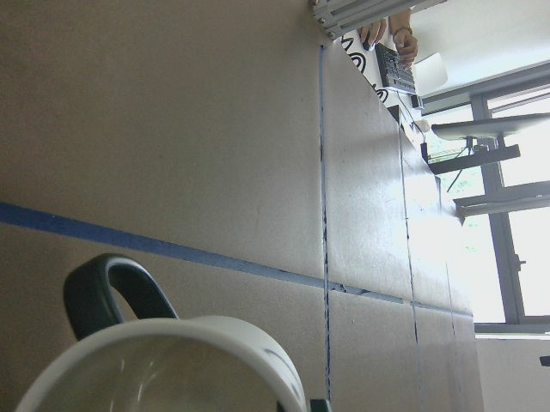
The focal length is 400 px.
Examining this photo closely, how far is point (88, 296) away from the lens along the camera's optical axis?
0.13m

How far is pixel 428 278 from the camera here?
935 millimetres

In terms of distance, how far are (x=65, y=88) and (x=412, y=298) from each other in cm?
73.0

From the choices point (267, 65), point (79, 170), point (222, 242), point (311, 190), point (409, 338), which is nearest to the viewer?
point (79, 170)

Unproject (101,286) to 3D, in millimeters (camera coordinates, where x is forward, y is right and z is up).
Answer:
(133, -58, -26)

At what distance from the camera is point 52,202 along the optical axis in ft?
0.71

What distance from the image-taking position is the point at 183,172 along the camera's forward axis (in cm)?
30.2

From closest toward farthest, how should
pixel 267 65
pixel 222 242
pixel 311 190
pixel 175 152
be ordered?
pixel 175 152
pixel 222 242
pixel 267 65
pixel 311 190

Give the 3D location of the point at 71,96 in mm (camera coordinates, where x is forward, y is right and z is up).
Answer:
(234, -119, 66)

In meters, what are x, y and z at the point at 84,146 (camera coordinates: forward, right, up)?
(0.236, -0.113, 0.037)

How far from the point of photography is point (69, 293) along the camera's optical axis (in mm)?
129

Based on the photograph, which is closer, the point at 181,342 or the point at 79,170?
the point at 181,342

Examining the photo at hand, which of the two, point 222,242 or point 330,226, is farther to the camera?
point 330,226

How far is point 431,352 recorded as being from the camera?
0.85 metres

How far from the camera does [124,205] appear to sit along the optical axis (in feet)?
0.83

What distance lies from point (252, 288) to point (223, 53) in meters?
0.22

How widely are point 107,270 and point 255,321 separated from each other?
8.74 inches

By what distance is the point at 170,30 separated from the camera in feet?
1.03

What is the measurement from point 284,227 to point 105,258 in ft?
0.90

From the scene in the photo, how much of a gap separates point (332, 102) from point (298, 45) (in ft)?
0.34

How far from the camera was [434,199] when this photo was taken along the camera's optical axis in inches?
45.14

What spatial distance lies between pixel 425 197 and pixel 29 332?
3.276 feet

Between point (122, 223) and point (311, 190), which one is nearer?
point (122, 223)
